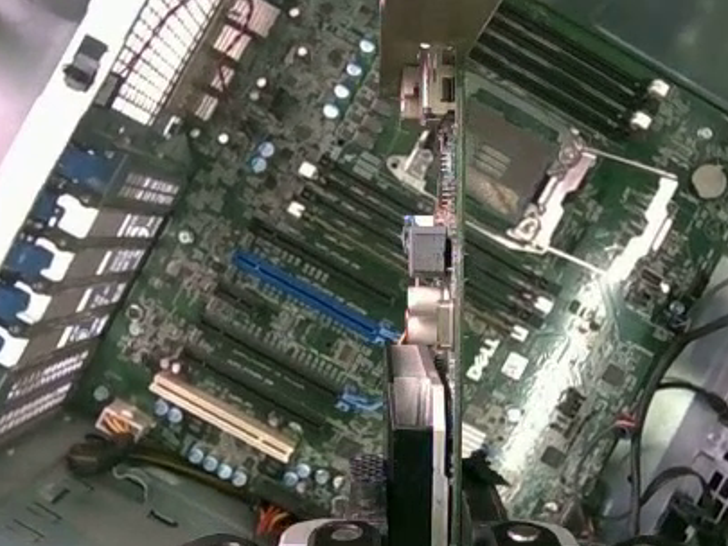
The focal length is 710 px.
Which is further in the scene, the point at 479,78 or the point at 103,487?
the point at 479,78

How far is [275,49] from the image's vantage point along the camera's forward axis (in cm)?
39.4

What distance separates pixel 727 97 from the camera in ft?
1.246

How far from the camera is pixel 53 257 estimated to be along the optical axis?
29.3 cm

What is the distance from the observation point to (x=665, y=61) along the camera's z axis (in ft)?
1.250

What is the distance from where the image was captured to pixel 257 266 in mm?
394

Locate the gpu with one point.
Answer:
[428, 365]

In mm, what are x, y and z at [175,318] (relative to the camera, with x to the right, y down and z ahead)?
(-106, 26, 402)

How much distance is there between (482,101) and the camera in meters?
0.394

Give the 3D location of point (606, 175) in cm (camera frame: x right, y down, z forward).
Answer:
(13.8, -5.6, 39.5)

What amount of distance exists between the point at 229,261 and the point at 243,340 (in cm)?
4.5

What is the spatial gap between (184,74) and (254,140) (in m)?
0.054

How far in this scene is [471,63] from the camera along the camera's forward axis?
39.4 cm

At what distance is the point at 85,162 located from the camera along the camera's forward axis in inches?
11.02

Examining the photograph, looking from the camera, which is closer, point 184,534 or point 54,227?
point 54,227

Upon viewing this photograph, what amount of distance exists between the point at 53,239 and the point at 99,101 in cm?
6.5

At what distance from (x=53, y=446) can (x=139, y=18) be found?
220 mm

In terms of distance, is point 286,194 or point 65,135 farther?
point 286,194

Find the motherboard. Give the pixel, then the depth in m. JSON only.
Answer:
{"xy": [266, 148], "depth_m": 0.388}
